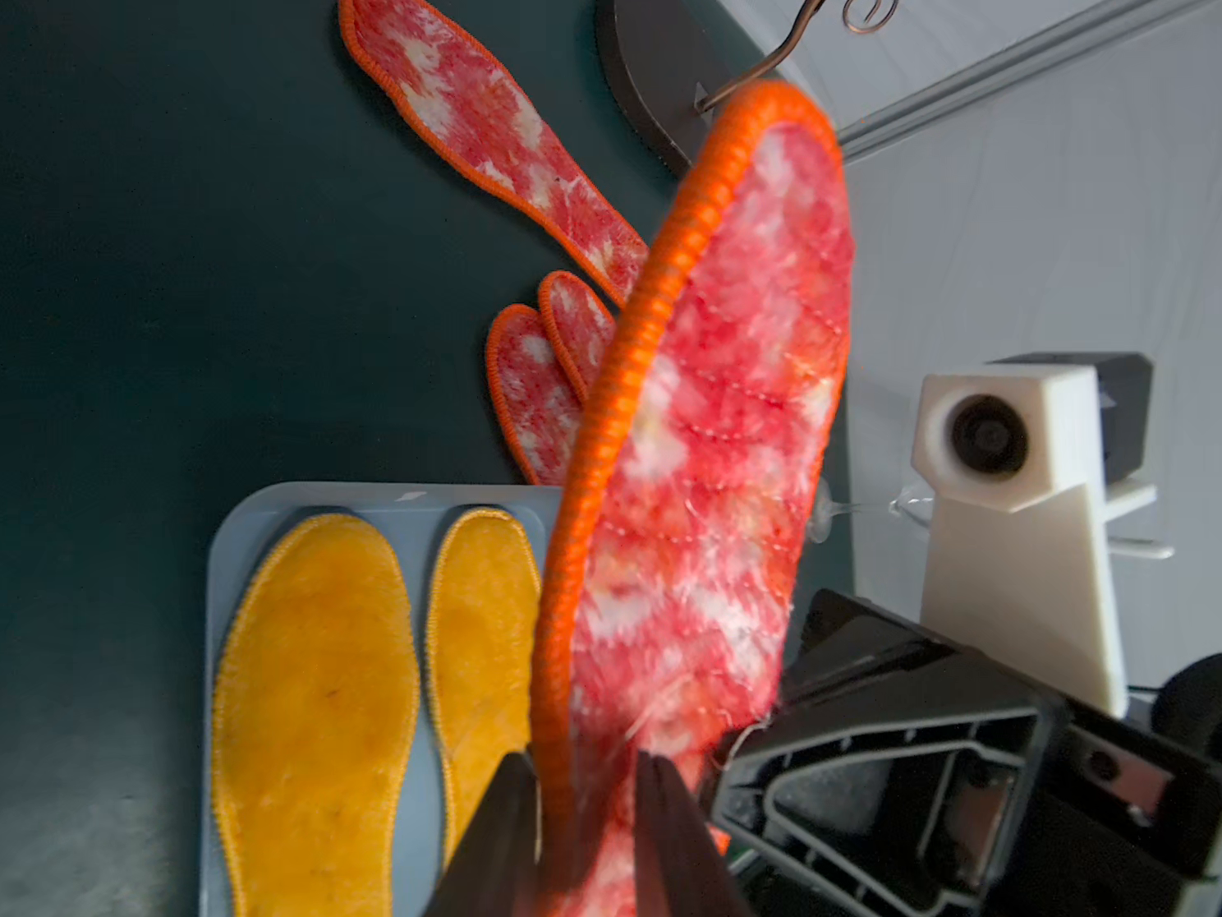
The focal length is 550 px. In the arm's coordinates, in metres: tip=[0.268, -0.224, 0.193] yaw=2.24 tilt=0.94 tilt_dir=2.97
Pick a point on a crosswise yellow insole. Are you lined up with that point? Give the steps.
Crosswise yellow insole: at (316, 681)
Spot straight below the gripper: (590, 788)
Gap right in the image ≈ 0.016 m (as if seen from straight overhead; perspective puts the point's pixel left of the landing spot)
Gap up in the image ≈ -0.012 m (as if seen from straight overhead; perspective puts the point's pixel above the landing spot)
Image right, in the arm's axes = (cos(yaw), sin(yaw)) = (cos(2.24), sin(2.24)) = (-0.620, 0.784)
Image up, in the arm's axes = (-sin(yaw), cos(yaw)) = (-0.784, -0.620)
Move = gap right * image right + gap up * image up = 0.016 * (-0.620, 0.784) + (-0.012) * (-0.784, -0.620) = (-0.001, 0.020) m
New position = tip + move = (0.268, -0.224) + (-0.001, 0.020) = (0.267, -0.204) m
Distance to move = sqrt((-0.001)^2 + 0.020^2) = 0.02002 m
Lined up (within 0.02 m)? 0.02002 >= 0.02, so no
